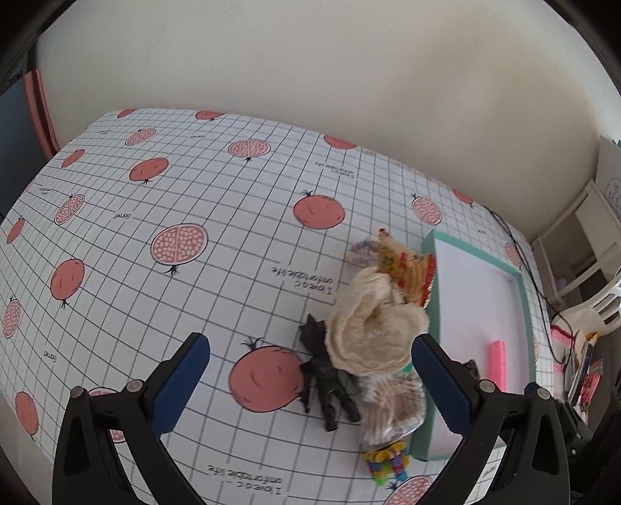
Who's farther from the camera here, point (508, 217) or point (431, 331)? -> Point (508, 217).
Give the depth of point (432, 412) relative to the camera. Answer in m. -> 0.172m.
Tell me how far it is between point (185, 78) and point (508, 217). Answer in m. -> 0.905m.
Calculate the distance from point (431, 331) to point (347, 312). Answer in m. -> 0.120m.
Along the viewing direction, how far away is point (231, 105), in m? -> 0.440m.
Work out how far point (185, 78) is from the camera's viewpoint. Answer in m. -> 0.386m.
